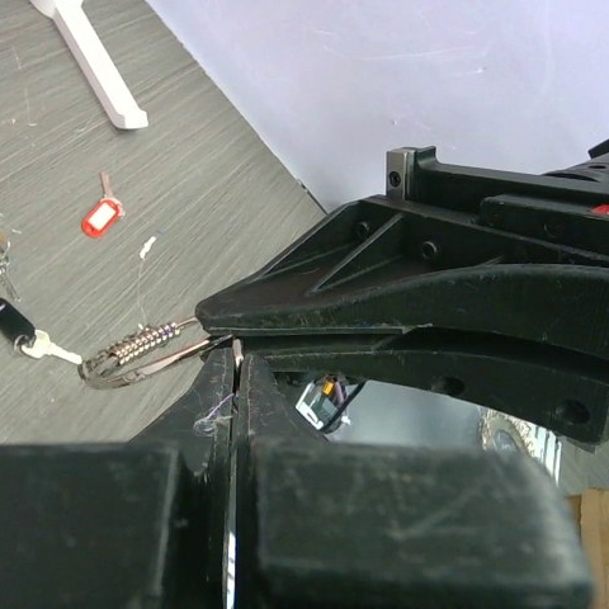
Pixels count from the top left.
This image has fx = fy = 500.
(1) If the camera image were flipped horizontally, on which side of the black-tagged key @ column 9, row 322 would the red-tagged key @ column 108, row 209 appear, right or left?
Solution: left
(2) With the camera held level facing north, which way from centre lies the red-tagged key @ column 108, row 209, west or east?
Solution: west
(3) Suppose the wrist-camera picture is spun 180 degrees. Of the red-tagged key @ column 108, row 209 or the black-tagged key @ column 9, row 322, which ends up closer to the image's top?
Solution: the black-tagged key
